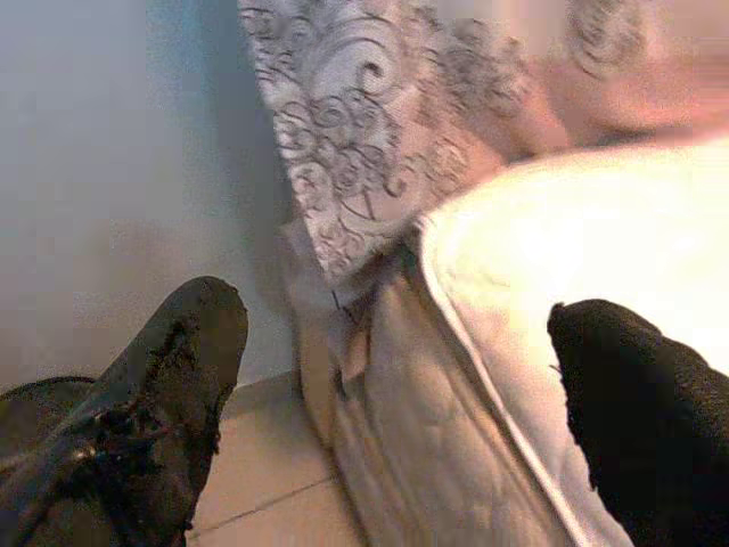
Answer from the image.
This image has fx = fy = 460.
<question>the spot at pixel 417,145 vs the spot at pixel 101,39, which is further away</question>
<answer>the spot at pixel 101,39</answer>
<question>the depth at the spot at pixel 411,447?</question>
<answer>Somewhere near 48.3 centimetres.</answer>
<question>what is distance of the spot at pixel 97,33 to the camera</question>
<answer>Depth: 41.2 centimetres.</answer>
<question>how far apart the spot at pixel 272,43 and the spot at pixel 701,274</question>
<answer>Estimated: 35.7 centimetres.</answer>
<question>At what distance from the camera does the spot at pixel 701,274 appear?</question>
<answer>It's 36.2 centimetres away.</answer>
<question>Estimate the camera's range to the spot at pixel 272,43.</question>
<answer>Approximately 29.2 centimetres.</answer>
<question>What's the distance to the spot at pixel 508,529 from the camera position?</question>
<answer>Roughly 35.4 centimetres from the viewpoint.</answer>
